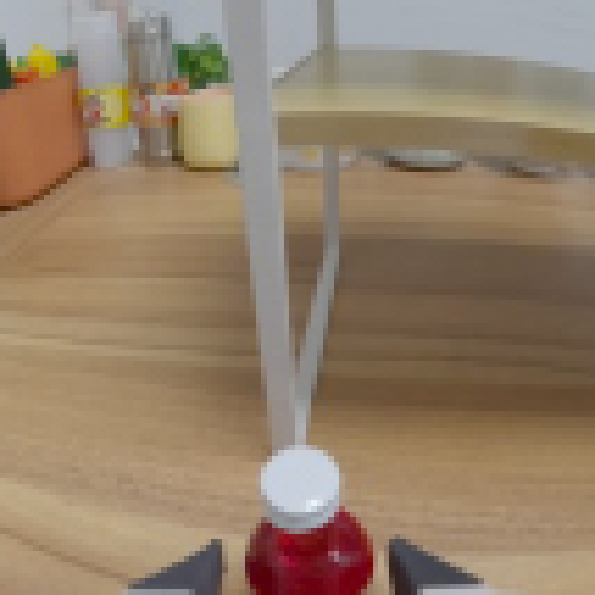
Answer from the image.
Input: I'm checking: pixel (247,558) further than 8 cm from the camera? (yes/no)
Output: yes
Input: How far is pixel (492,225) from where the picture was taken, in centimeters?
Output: about 41.7 cm
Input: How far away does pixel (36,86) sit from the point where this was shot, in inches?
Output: about 18.8 in
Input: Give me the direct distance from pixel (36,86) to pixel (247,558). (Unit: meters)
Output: about 0.566 m
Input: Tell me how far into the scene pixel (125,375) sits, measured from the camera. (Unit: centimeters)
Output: about 27.7 cm
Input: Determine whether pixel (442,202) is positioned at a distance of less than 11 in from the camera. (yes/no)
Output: no
